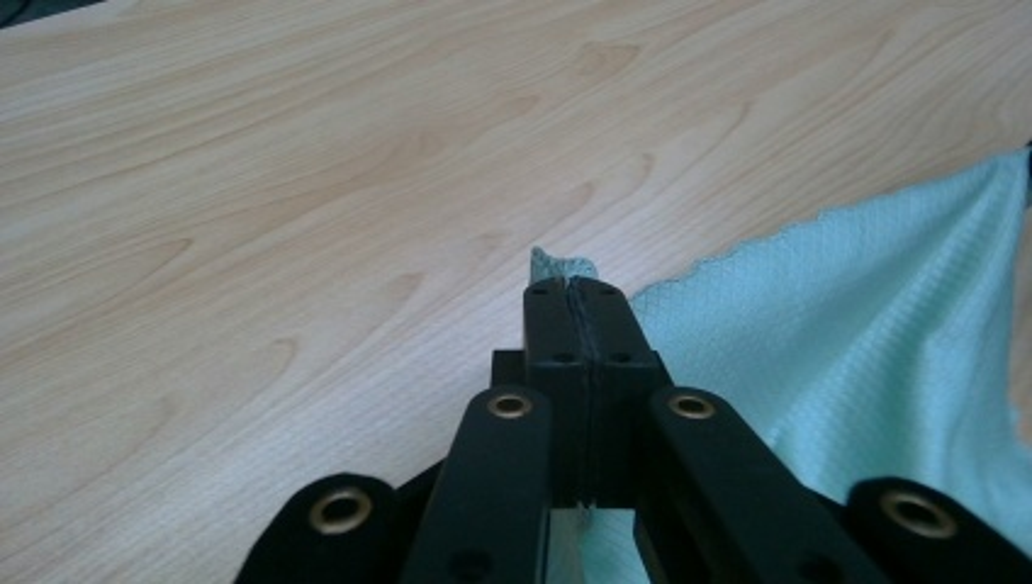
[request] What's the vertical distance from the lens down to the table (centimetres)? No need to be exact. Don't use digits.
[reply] seventeen centimetres
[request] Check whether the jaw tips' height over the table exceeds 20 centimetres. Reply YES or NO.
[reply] NO
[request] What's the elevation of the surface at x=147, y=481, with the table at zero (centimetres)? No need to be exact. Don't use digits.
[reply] zero centimetres
